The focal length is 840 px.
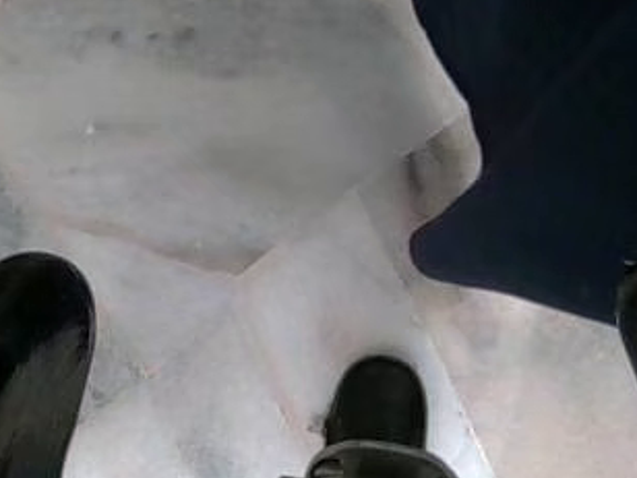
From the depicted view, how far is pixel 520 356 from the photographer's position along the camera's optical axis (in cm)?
63.1

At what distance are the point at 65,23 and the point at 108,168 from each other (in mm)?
128

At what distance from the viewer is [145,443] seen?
664 mm

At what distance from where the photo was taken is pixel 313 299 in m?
0.65

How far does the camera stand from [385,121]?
2.127 ft

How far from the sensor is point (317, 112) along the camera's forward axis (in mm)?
654

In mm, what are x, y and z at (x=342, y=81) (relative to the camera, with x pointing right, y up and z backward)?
(17, 122, -653)

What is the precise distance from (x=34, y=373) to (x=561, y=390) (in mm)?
593

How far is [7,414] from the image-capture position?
0.07 meters

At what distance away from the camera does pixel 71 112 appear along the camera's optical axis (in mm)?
675

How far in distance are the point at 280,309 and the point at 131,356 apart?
0.13 m

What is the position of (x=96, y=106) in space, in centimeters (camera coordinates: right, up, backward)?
(-18.3, 10.9, -67.3)

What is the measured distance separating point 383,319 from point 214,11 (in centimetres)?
27.8

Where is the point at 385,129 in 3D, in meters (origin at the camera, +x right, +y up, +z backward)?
(0.050, 0.084, -0.648)

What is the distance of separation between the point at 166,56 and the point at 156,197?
11.4 cm

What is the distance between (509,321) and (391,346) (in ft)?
0.29

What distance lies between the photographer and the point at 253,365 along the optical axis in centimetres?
65.5

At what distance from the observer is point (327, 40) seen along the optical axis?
655mm
